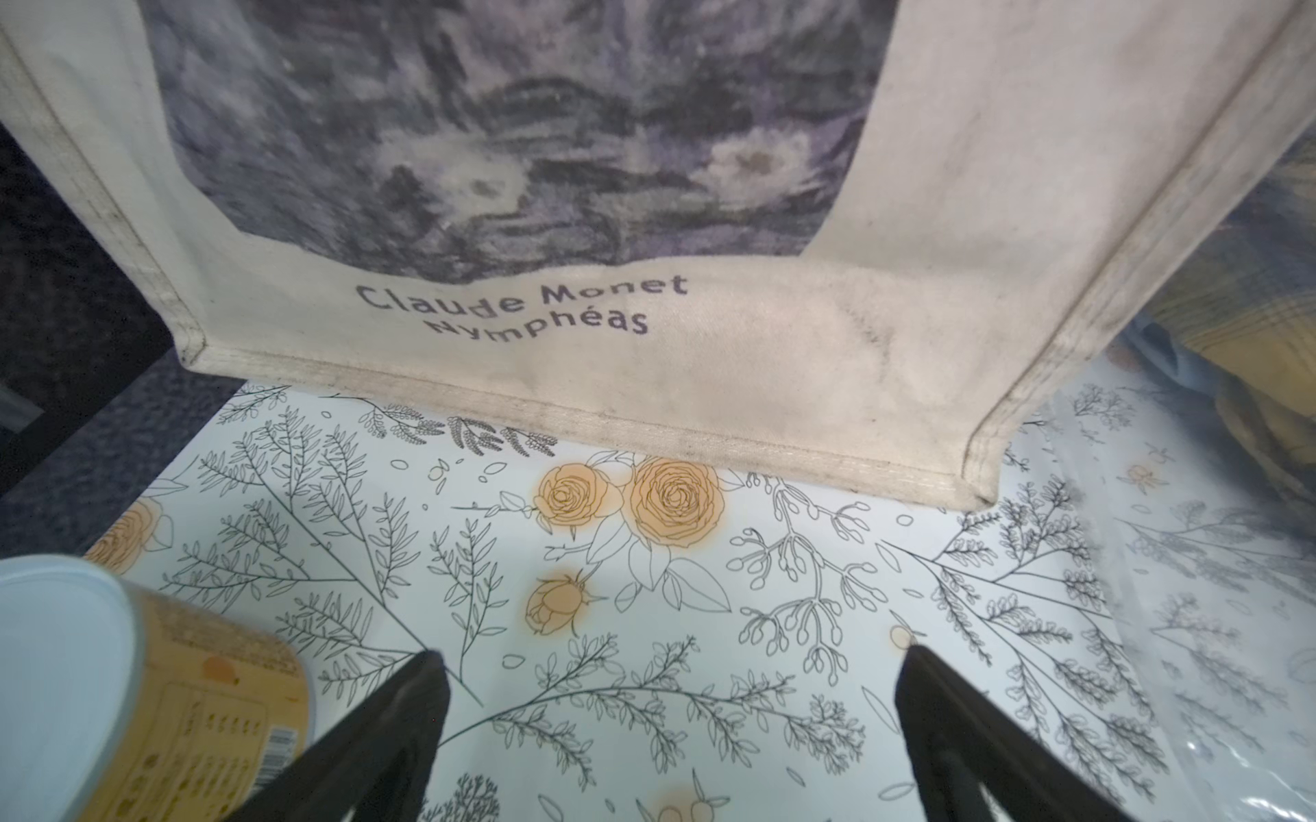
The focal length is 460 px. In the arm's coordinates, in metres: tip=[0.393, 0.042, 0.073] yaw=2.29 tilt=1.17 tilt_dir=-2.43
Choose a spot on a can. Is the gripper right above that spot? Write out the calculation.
Can: pixel (153, 700)
Where the gripper would land: (663, 718)
Gap right in the image ≈ -0.105 m
Gap up in the image ≈ -0.005 m, ignoring height (the point only appears above the landing spot because of the viewpoint)
Image right, in the arm's axes = (cos(yaw), sin(yaw)) = (cos(2.29), sin(2.29)) = (-0.659, 0.752)
Image up, in the arm's axes = (-sin(yaw), cos(yaw)) = (-0.752, -0.659)
Move = gap right × image right + gap up × image up = -0.105 × (-0.659, 0.752) + (-0.005) × (-0.752, -0.659) = (0.073, -0.076) m
New position = tip + move = (0.393, 0.042) + (0.073, -0.076) = (0.466, -0.034) m
Length of the move = √(0.073² + (-0.076)²) = 0.105 m
Lined up (within 0.02 m)? 0.105 ≥ 0.02, so no
